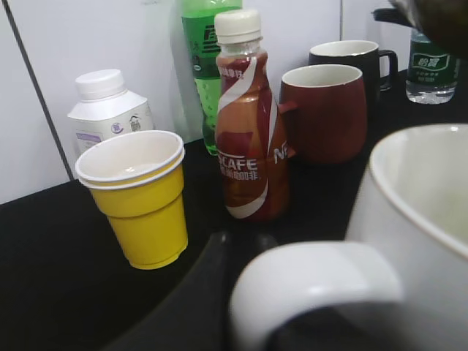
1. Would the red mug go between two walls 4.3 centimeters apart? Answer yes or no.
No.
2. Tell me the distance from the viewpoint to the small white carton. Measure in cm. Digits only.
29.2
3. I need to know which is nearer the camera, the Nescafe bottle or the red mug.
Nescafe bottle
